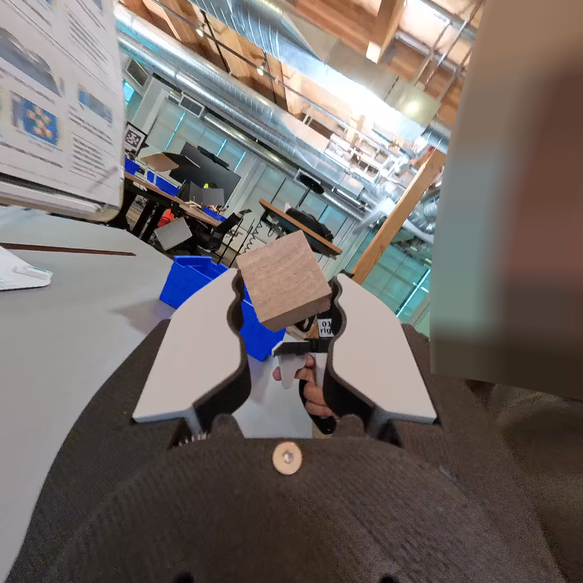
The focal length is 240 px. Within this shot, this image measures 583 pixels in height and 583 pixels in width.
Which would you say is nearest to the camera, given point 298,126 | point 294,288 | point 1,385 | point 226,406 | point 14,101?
point 226,406

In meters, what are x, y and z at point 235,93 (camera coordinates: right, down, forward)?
(-1.043, -3.714, 4.578)

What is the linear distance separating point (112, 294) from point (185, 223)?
3.109 m

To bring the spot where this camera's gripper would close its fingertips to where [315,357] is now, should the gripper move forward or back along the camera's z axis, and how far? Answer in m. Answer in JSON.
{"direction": "forward", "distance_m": 0.206}

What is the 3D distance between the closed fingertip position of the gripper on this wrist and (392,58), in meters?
3.800

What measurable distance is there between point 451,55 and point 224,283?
3.692 meters

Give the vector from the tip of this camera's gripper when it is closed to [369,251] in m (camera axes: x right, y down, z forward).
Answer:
(0.957, -0.477, 2.857)

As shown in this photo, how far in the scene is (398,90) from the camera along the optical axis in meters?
2.296

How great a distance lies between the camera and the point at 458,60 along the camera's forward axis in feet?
8.057

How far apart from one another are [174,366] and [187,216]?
3849mm

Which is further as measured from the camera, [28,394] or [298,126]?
[298,126]

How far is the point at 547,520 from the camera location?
0.605 ft

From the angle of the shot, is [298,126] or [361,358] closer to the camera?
[361,358]

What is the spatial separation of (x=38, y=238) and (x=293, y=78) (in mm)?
4681

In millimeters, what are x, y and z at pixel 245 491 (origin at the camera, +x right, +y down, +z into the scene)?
(-8, 37, 45)

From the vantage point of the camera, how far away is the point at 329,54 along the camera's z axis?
2.289 metres

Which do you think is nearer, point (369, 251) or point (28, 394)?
point (28, 394)

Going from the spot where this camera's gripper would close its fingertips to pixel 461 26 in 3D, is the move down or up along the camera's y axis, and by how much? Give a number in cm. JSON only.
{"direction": "up", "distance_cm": 229.8}

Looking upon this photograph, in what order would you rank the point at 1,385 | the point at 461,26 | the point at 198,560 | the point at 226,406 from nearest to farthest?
the point at 198,560 → the point at 226,406 → the point at 1,385 → the point at 461,26

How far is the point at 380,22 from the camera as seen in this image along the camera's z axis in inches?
85.85

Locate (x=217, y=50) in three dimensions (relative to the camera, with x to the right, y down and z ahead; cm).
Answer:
(-142.1, -461.1, 468.1)

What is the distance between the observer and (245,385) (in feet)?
0.253

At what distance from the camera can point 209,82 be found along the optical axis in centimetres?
470.4

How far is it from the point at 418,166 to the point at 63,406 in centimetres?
452.7

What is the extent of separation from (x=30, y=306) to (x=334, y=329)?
1.350 ft

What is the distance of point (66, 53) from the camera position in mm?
291

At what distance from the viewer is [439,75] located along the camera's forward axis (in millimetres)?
2665
